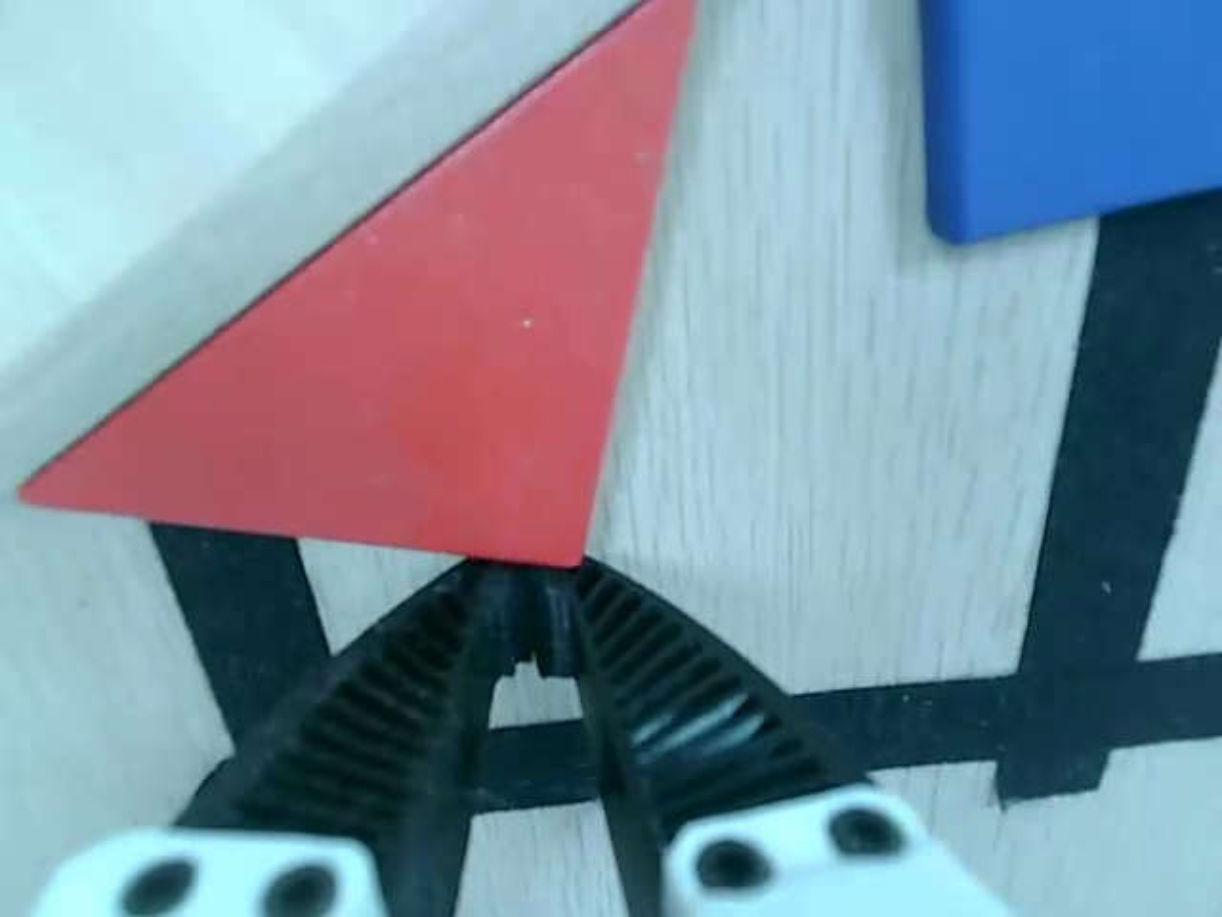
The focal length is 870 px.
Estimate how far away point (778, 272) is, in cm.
10.2
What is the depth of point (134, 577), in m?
0.12
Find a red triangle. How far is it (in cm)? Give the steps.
Location: (440, 381)
Endpoints: (346, 235), (584, 541)
Size in pixels = √((584 − 346)² + (541 − 235)²) = 388 px
Actual size ≈ 4.9 cm
Depth = focal length × actual size / size in pixels = 870 × 4.9 / 388 = 11.0 cm
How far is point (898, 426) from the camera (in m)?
0.11
